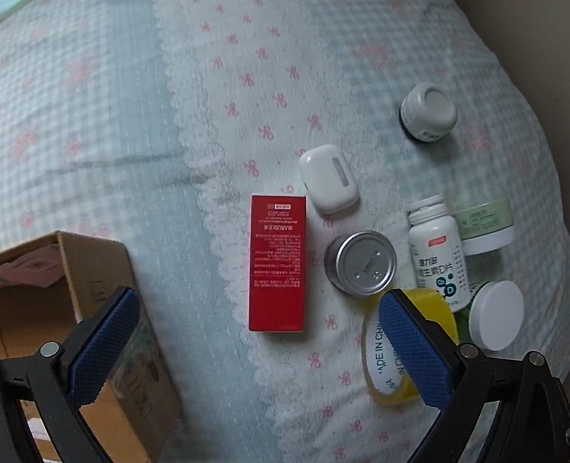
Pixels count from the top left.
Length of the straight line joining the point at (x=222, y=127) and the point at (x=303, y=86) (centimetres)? 9 centimetres
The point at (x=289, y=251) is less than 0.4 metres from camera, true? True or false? true
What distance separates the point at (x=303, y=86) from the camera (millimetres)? 257 millimetres
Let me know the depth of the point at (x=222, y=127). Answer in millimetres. 245 millimetres
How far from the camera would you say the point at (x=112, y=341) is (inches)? 3 inches
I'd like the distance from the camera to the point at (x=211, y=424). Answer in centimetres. 22 centimetres
